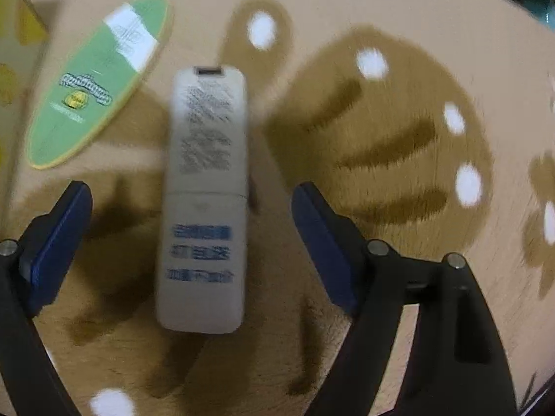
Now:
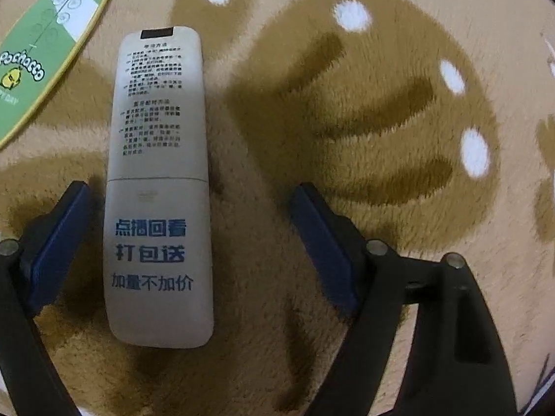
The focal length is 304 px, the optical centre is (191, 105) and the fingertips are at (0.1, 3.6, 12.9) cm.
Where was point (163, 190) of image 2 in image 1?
[213, 203]
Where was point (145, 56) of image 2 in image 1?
[200, 92]
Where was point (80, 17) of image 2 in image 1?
[141, 50]
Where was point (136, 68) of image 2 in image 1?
[193, 102]
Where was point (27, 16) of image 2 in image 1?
[90, 44]
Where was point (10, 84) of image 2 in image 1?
[75, 104]
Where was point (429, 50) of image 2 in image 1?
[435, 95]
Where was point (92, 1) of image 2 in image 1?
[151, 36]
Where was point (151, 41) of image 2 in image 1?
[205, 79]
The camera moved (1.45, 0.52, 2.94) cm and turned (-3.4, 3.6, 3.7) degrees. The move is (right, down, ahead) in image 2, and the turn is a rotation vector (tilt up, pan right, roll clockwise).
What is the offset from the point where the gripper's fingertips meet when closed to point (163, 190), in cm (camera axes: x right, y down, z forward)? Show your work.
Match in image 1: (213, 203)
Lens distortion: small
With the camera's turn undone = (213, 203) rotated by (3.4, -3.6, -3.7) degrees = (199, 182)
Parallax in x = 199 − 163 = 36 px
Pixels from centre = 199 − 191 = 8 px
Depth = (focal length × move right − pixels from centre × move ahead) / parallax = (304 × 1.45 − 8 × 2.94) / 36 = (440.8 − 23.52) / 36 = 417.28 / 36 = 11.6 cm
Right of the camera ≈ -1.1 cm
Down from the camera ≈ 3.4 cm
From the fingertips = (right, down, depth) − fingertips = (-1.1, 3.4, 11.6) − (0.1, 3.6, 12.9) = (-1.2, -0.2, -1.3) cm
Between the fingers? yes
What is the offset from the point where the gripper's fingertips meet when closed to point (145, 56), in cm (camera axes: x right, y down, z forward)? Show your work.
Match in image 1: (200, 92)
Lens distortion: small
With the camera's turn undone = (200, 92) rotated by (3.4, -3.6, -3.7) degrees = (179, 74)
Parallax in x = 179 − 145 = 34 px
Pixels from centre = 179 − 191 = -12 px
Depth = (focal length × move right − pixels from centre × move ahead) / parallax = (304 × 1.45 − (-12) × 2.94) / 34 = (440.8 − (-35.28)) / 34 = 476.08 / 34 = 14.0 cm
Right of the camera = (x − centre x) × depth / focal length = (145 − 191) × 14.0 / 304 = -2.1 cm
Down from the camera = (y − centre y) × depth / focal length = (56 − 105) × 14.0 / 304 = -2.3 cm
From the fingertips = (right, down, depth) − fingertips = (-2.1, -2.3, 14.0) − (0.1, 3.6, 12.9) = (-2.2, -5.9, 1.1) cm
Between the fingers? no
